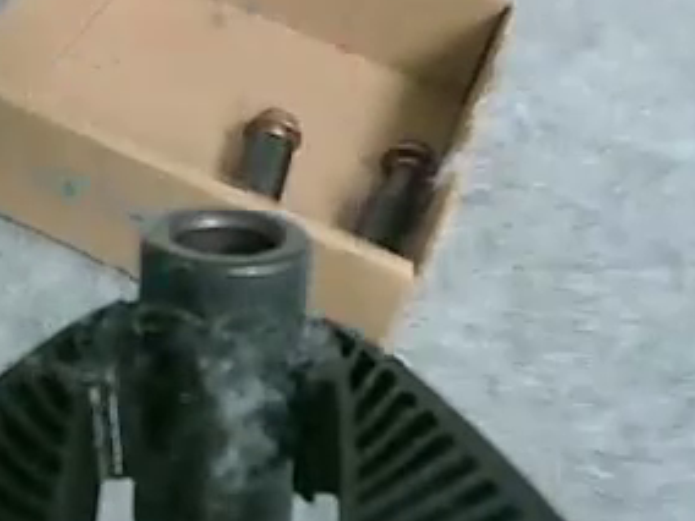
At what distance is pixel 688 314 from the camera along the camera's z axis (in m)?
0.39

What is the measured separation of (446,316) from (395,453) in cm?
26.2

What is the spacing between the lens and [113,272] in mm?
345

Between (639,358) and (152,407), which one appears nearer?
(152,407)

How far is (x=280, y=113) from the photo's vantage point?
0.39 meters

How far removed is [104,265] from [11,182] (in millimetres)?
39

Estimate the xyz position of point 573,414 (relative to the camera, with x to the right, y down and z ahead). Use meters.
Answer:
(0.069, 0.047, 0.353)

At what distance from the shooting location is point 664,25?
1.678 feet

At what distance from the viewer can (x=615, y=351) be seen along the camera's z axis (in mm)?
374

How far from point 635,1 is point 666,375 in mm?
218

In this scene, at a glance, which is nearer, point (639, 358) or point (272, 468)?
point (272, 468)

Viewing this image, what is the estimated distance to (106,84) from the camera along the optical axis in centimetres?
39.4

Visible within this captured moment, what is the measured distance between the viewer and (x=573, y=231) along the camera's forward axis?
0.41 metres

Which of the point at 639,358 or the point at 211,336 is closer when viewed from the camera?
the point at 211,336

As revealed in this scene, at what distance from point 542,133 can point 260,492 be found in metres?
0.34

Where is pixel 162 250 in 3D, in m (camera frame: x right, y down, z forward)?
(-0.019, -0.001, 0.110)

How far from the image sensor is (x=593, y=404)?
0.36 metres

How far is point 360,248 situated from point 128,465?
192 millimetres

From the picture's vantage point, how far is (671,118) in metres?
0.47

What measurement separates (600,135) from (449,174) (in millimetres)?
122

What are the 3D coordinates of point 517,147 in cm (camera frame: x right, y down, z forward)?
(6.6, -4.4, 42.9)
